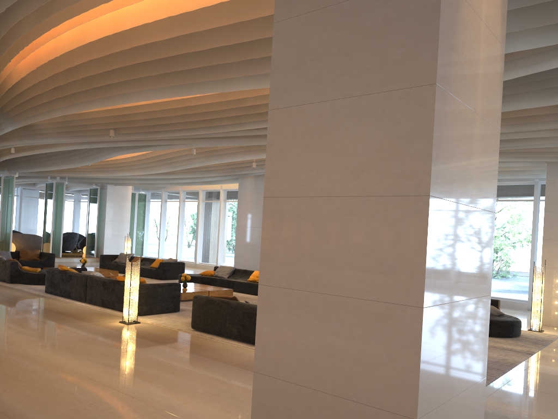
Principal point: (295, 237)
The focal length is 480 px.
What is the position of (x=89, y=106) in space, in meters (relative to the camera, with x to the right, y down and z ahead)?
(-3.39, -2.15, 7.95)

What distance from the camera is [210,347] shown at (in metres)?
6.78

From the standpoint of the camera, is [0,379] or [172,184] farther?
[172,184]

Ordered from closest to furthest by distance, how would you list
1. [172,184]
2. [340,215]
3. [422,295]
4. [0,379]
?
[422,295]
[340,215]
[0,379]
[172,184]

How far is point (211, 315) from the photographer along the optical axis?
7.50 meters

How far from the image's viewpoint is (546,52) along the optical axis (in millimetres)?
5015

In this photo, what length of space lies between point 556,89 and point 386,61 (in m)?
4.32

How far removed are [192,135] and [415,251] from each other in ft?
25.9

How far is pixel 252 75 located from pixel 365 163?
388cm

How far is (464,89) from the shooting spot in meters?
3.03

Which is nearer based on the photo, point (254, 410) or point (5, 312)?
point (254, 410)

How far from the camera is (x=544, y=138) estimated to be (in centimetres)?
847

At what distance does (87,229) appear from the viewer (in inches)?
883

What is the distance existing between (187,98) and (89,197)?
622 inches

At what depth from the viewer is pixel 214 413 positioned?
4302 millimetres

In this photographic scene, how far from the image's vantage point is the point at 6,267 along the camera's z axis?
12.4 m

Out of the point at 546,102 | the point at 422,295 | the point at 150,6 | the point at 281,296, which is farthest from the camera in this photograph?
the point at 546,102

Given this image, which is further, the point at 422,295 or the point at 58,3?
the point at 58,3

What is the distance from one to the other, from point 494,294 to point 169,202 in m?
15.4

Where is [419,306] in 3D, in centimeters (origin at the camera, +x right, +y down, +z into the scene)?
(69, 39, 270)

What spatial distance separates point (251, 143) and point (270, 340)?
740 centimetres

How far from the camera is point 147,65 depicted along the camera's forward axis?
6540 mm

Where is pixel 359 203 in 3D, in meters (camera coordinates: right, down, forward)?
(0.39, -0.21, 2.97)
